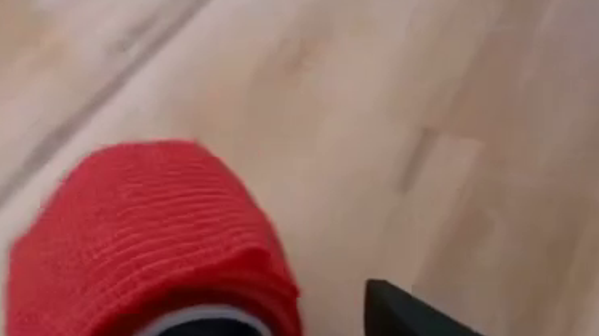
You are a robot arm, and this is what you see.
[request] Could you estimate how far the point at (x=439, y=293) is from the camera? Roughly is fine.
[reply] Approximately 5in.
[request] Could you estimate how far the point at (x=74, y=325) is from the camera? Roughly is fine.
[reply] Approximately 3in.
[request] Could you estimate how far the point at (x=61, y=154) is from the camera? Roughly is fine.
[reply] Approximately 7in.
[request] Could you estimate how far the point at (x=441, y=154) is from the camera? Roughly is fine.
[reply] Approximately 6in.
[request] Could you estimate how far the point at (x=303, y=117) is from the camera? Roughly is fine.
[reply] Approximately 7in.
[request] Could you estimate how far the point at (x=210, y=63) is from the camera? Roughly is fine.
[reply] Approximately 8in.
